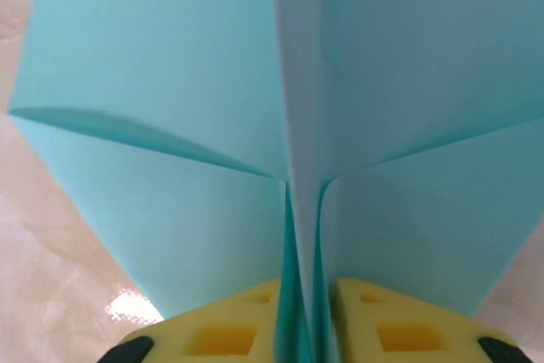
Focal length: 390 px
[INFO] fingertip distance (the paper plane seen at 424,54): 0.061 meters
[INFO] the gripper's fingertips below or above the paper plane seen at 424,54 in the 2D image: below
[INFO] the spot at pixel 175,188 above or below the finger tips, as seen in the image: above
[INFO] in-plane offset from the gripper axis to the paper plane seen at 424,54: right by 0.023 meters, up by 0.054 meters
